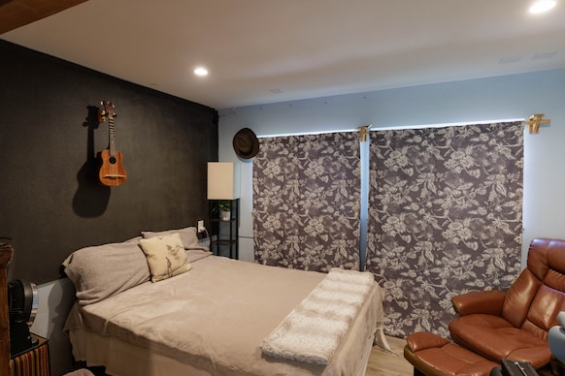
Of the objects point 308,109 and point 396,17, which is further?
point 308,109

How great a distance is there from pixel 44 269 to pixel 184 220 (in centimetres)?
152

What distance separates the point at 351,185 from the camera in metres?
3.27

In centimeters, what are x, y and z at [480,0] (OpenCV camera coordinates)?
(106, -101, 156)

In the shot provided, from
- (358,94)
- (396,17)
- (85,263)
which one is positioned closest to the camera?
(396,17)

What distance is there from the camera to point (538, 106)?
2.64 metres

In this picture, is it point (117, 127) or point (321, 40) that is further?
point (117, 127)

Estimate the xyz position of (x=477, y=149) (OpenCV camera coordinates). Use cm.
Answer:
(185, -36, 275)

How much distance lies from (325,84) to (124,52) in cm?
186

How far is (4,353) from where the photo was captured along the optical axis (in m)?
0.88

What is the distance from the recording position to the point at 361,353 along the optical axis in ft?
6.11

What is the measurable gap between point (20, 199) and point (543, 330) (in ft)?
13.2

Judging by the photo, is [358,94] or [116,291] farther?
[358,94]

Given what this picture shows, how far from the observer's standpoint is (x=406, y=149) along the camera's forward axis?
3007 mm

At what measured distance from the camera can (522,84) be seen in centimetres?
267

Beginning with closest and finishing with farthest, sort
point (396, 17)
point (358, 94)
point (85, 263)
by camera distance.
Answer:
point (396, 17), point (85, 263), point (358, 94)

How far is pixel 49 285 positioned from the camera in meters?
2.24

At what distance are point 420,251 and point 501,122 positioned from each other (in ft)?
4.67

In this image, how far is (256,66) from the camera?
2481mm

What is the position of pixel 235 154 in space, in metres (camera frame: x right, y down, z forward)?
(-0.66, -0.47, 4.00)

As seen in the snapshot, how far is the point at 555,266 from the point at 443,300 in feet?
3.10

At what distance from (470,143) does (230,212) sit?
9.13 ft

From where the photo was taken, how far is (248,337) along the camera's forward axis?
1689mm
